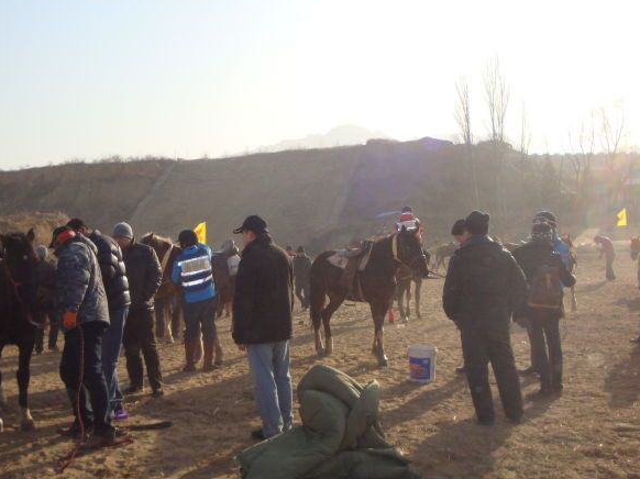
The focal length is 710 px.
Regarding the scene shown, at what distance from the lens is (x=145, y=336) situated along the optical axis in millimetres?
8467

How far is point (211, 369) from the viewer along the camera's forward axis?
1036cm

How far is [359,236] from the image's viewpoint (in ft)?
124

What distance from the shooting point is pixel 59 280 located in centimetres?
621

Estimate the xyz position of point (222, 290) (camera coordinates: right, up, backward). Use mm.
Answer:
(-1922, -1009, -13889)

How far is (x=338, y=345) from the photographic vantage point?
1220 centimetres

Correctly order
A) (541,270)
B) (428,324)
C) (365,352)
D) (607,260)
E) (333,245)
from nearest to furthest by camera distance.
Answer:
(541,270) → (365,352) → (428,324) → (607,260) → (333,245)

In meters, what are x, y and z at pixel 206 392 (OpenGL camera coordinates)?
(-1.44, -1.93, -8.89)

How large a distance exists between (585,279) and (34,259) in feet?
63.4

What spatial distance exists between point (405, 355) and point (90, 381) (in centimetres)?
572

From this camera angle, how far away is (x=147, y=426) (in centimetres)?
723

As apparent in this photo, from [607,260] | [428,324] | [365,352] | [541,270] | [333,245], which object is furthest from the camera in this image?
[333,245]

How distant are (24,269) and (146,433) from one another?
6.97 feet

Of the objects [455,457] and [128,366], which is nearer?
[455,457]

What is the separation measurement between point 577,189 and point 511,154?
18.9ft

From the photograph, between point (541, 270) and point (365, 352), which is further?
point (365, 352)

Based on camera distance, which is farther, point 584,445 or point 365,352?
point 365,352

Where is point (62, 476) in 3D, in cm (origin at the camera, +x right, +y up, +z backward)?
(-215, -198, -585)

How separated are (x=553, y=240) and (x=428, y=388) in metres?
2.38

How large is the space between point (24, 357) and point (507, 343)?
195 inches

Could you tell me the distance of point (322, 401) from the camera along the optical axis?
5.35 metres

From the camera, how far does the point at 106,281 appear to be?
721 centimetres

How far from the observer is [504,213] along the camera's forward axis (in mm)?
42320
